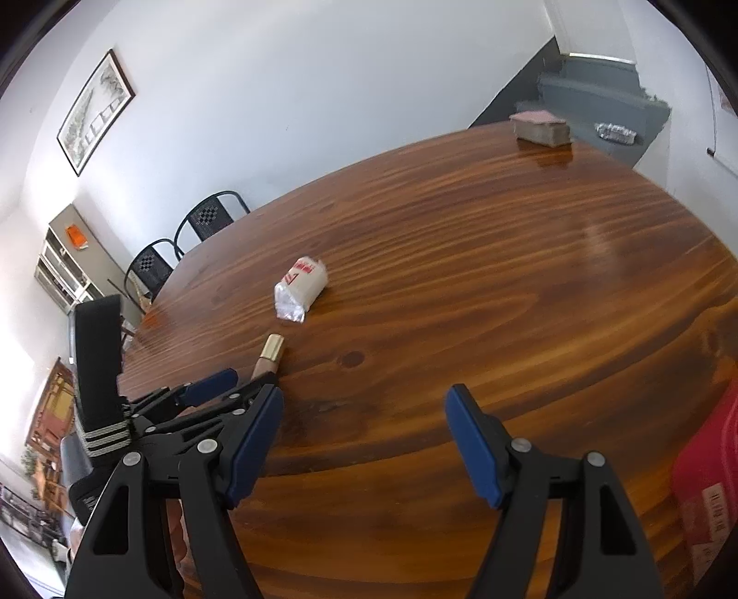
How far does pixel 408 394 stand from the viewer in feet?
0.556

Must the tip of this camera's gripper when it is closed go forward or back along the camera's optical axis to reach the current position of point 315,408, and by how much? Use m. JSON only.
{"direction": "forward", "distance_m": 0.059}

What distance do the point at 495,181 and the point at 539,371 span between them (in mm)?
266

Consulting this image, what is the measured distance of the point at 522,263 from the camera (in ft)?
0.659

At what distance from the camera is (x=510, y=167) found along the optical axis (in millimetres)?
315

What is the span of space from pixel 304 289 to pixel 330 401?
0.104 metres

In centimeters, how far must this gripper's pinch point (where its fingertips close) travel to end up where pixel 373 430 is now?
4.7

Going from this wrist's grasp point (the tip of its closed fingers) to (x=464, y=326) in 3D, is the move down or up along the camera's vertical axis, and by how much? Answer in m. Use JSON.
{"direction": "up", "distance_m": 0.029}

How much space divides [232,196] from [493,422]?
2044 millimetres

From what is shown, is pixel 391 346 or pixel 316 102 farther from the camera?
pixel 316 102

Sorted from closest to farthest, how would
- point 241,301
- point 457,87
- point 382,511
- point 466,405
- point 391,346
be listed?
point 466,405
point 382,511
point 391,346
point 241,301
point 457,87

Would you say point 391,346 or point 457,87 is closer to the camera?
point 391,346

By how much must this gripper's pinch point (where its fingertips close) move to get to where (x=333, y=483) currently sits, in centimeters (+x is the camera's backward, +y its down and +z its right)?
(-1.6, 6.3, -1.9)

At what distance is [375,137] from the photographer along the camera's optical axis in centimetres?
147.5

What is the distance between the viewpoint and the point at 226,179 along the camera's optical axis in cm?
163.9

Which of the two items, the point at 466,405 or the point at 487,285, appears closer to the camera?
the point at 466,405

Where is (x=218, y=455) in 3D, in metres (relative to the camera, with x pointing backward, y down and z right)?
(-0.069, 0.042, -0.044)

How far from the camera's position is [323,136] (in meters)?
1.470

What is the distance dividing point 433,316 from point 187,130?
6.889 ft

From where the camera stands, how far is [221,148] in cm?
147.6

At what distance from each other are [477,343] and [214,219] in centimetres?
197.6

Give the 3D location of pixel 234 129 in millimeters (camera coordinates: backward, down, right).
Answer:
(-1391, -1189, -831)

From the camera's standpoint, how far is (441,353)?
0.180m

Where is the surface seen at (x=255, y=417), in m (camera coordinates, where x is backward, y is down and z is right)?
(-0.090, 0.036, -0.038)

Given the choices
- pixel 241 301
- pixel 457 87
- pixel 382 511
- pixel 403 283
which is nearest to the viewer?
pixel 382 511

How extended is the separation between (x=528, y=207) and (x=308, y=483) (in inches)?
12.28

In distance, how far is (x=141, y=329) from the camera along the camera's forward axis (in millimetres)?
470
